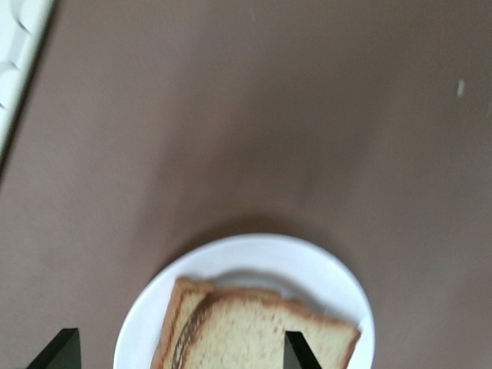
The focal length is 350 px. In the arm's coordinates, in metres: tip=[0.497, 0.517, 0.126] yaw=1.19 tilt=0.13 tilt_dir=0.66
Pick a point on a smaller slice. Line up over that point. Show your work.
Smaller slice: at (163, 346)
Going straight down, the gripper lands at: (177, 268)
Offset right in the image ≈ -0.013 m
Offset up in the image ≈ -0.058 m
Image right, in the arm's axes = (cos(yaw), sin(yaw)) = (cos(1.19), sin(1.19)) = (0.372, 0.928)
Image up, in the arm's axes = (-sin(yaw), cos(yaw)) = (-0.928, 0.372)
Move = offset right * image right + offset up * image up = -0.013 * (0.372, 0.928) + (-0.058) * (-0.928, 0.372) = (0.049, -0.034) m
New position = tip + move = (0.497, 0.517) + (0.049, -0.034) = (0.546, 0.483) m
Length of the move = sqrt(0.049^2 + (-0.034)^2) = 0.060 m
Lined up before moving (within 0.02 m)? 0.060 >= 0.02, so no
